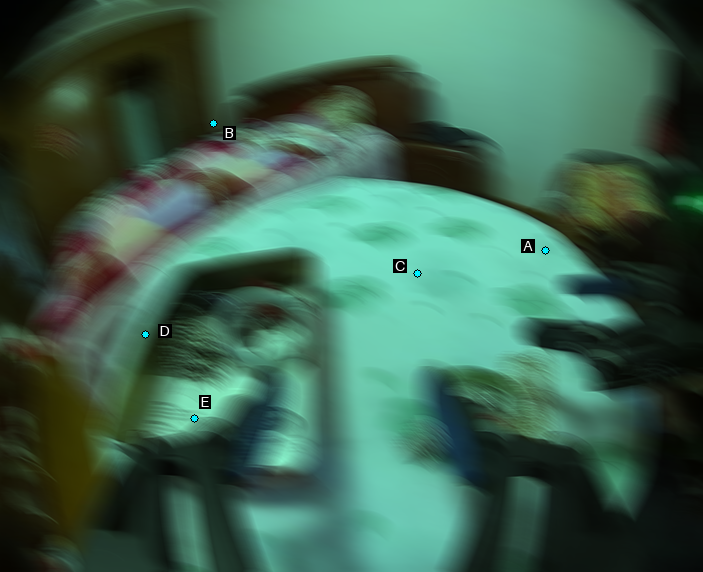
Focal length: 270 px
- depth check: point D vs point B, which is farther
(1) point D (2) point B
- (2)
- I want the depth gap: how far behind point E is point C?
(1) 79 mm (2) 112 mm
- (2)
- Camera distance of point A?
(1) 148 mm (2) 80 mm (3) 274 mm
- (3)
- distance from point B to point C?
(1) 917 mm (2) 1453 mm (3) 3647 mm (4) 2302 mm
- (3)
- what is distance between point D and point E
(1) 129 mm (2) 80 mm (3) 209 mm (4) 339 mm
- (2)
